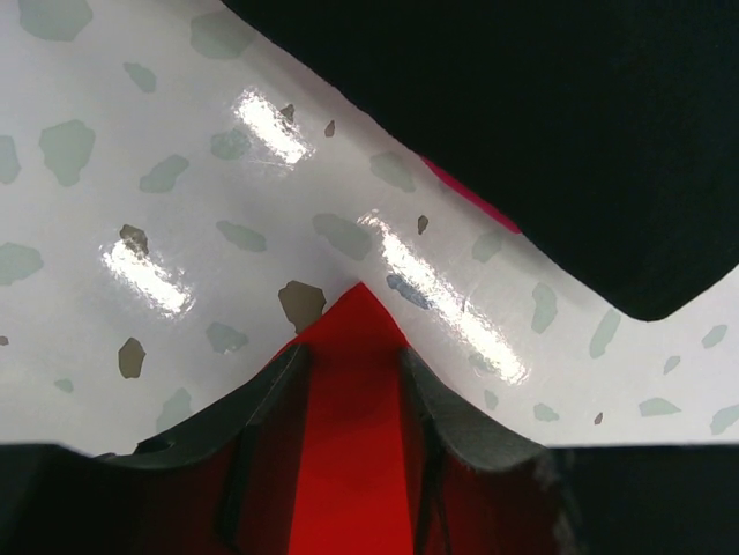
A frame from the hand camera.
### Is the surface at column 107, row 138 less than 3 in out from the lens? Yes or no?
No

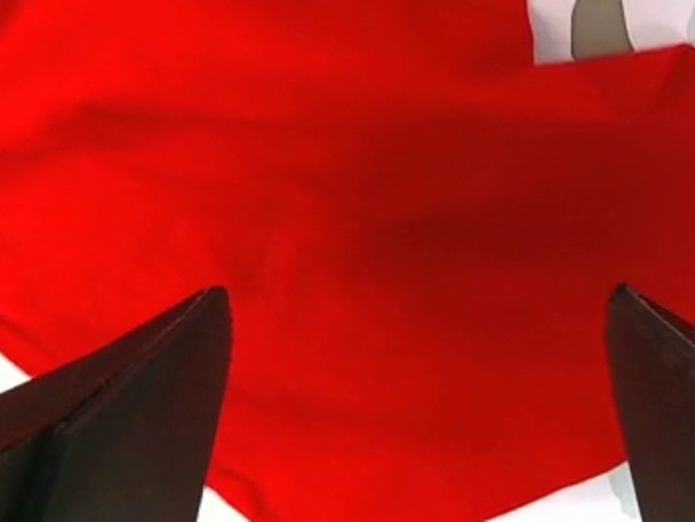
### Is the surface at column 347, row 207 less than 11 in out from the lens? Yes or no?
Yes

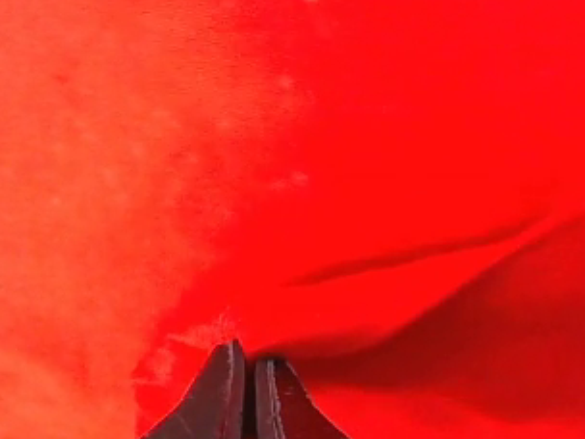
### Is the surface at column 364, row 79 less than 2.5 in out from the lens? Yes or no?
No

